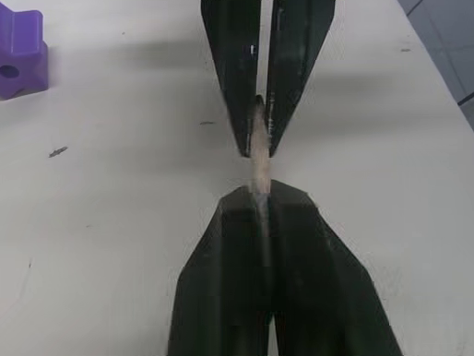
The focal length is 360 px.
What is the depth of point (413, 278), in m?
0.112
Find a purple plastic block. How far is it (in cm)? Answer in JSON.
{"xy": [5, 47], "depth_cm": 15.0}
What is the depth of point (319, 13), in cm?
9.7
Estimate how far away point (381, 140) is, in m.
0.140
